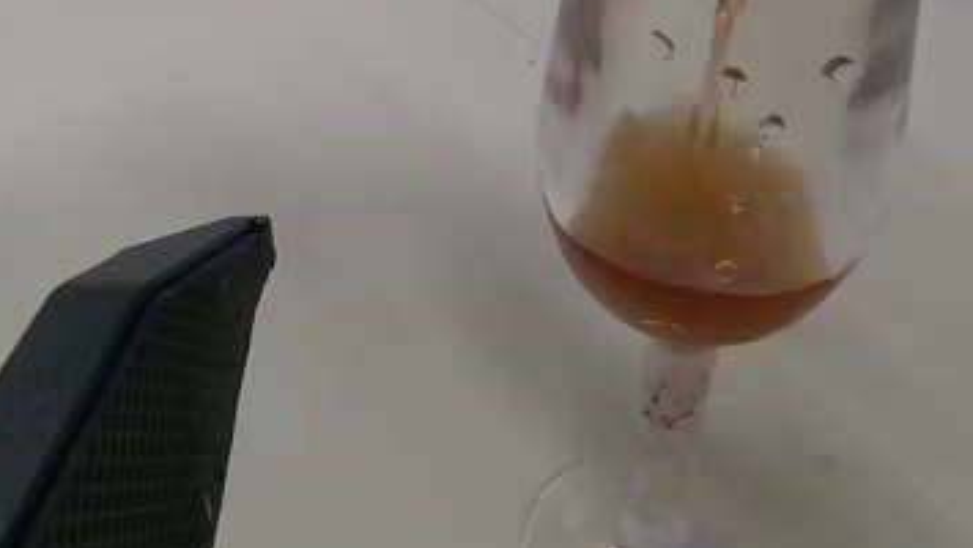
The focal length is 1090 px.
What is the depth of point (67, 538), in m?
0.062
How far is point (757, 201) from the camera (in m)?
0.189
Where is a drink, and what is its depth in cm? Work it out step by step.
Position in the image: (694, 237)
Opposite edges: (598, 166), (813, 309)
Apparent size = sqrt((813 - 598)^2 + (309 - 166)^2) = 258 px
Actual size: about 4.9 cm
Depth = focal length * actual size / apparent size = 1090 * 4.9 / 258 = 20.7 cm
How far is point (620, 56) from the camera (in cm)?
18.5
